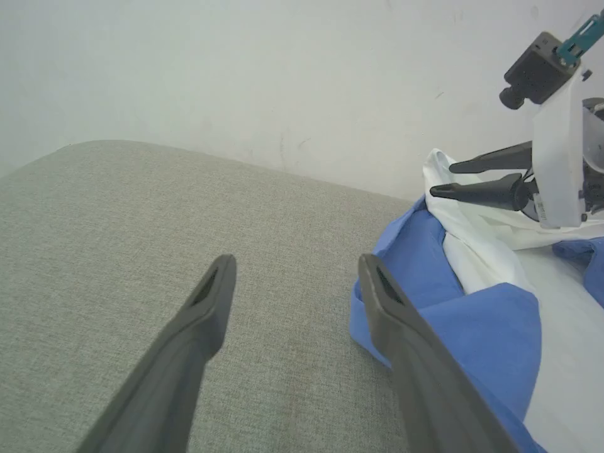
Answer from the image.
Tell me how far into the scene the garment seen at column 487, row 327 sits, measured from the camera. Roughly is fine.
18 centimeters
How far away does the spot at column 510, row 34 sit from the point where this was shot? Roughly is fine.
42 centimeters
the spot at column 56, row 231 vs the spot at column 77, row 345, which is further away
the spot at column 56, row 231
distance from camera to the spot at column 241, row 50? Roughly is fine.
49 centimeters
Which one is more in the foreground, the spot at column 217, row 23 or the spot at column 435, row 216?
the spot at column 435, row 216
Camera-to-spot at column 187, row 350 range? Roughly is fine.
7 centimeters
